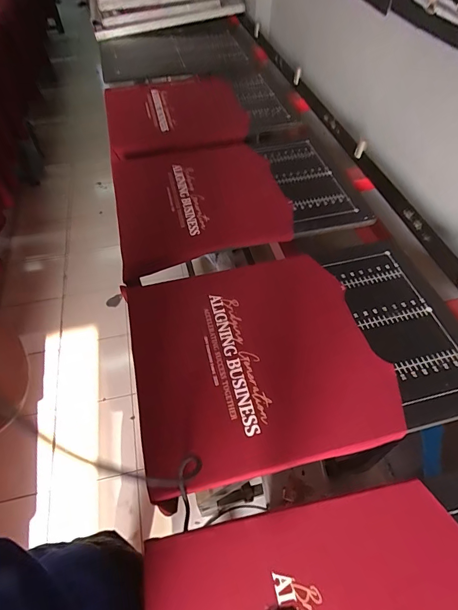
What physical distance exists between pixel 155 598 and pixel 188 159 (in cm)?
99.0

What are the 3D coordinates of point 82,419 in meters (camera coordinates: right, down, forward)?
(-0.637, 0.500, 1.624)

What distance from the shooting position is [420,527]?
1.629 feet

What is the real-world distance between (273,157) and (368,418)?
79.6 centimetres

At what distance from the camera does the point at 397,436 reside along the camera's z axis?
574 millimetres

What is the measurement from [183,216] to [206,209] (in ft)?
0.20

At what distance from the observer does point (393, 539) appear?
0.49 meters

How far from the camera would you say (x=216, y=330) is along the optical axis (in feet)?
2.31

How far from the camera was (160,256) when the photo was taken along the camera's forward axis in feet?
2.76

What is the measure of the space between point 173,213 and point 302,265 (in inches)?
14.34

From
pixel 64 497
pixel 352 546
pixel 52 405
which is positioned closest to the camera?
pixel 352 546

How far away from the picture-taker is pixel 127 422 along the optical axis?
1552 millimetres

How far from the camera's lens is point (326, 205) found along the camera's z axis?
3.114ft

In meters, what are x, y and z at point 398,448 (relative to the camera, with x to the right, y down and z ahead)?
(0.540, 0.456, 1.187)

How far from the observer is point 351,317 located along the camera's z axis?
2.348 ft

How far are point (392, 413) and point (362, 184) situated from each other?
2.314ft

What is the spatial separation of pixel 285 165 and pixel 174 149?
339 mm

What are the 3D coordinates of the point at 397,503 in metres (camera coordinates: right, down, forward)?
(0.232, 0.273, 0.513)

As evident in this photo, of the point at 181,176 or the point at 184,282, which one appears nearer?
the point at 184,282

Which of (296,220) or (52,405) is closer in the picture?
(296,220)

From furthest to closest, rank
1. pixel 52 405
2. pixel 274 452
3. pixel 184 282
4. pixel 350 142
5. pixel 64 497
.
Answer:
pixel 52 405
pixel 64 497
pixel 350 142
pixel 184 282
pixel 274 452

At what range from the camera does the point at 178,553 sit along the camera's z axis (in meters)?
0.49

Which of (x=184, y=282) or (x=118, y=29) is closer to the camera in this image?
(x=184, y=282)
